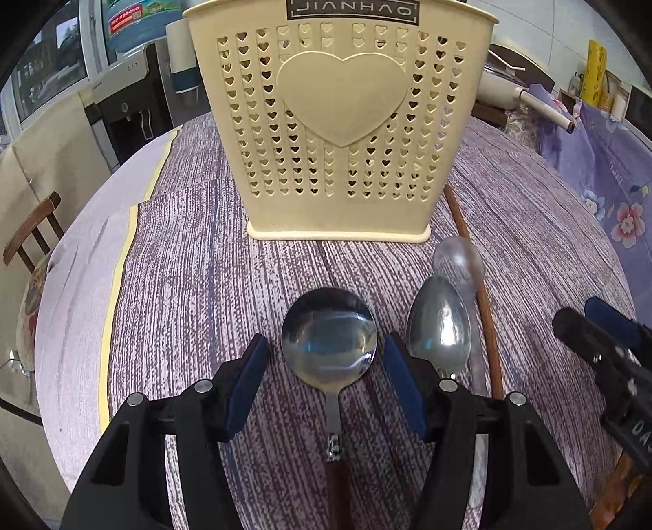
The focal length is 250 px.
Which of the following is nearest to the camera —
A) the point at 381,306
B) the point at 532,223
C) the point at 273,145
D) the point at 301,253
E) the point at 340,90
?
the point at 340,90

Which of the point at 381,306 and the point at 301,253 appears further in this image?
the point at 301,253

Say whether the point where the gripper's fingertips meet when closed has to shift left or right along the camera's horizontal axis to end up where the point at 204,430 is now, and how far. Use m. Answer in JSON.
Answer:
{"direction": "left", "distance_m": 0.034}

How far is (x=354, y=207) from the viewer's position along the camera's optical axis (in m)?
0.149

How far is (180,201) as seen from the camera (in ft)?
0.657

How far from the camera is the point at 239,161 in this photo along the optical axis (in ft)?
0.399

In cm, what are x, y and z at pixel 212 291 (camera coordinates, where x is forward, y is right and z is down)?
(14.5, -7.1, 1.1)

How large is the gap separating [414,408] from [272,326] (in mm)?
87

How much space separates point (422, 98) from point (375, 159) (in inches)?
1.67

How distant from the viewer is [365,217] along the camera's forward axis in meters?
0.155

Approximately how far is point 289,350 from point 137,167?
36.7cm

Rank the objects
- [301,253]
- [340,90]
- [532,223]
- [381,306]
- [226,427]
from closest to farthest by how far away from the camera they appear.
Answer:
[226,427]
[340,90]
[381,306]
[301,253]
[532,223]

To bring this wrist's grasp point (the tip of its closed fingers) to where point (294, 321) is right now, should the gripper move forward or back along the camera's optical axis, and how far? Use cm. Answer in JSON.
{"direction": "back", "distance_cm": 2.0}

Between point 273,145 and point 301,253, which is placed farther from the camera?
point 301,253

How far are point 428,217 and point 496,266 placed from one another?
0.066 m

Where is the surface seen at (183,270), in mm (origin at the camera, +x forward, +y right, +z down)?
(155, -100, -2)

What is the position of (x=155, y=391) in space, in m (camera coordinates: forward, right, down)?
(0.105, -0.097, 0.067)

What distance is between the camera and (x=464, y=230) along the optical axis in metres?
0.170

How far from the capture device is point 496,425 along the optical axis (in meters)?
0.055

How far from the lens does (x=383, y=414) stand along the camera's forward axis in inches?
4.05

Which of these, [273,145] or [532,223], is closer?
[273,145]

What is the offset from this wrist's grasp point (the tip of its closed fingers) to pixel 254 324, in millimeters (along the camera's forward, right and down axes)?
(2, -40, -7)

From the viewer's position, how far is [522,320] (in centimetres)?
12.6

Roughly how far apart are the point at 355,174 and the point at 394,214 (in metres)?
0.039

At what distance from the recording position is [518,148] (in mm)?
307

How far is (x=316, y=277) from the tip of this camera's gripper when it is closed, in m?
0.038

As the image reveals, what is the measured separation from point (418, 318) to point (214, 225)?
0.160m
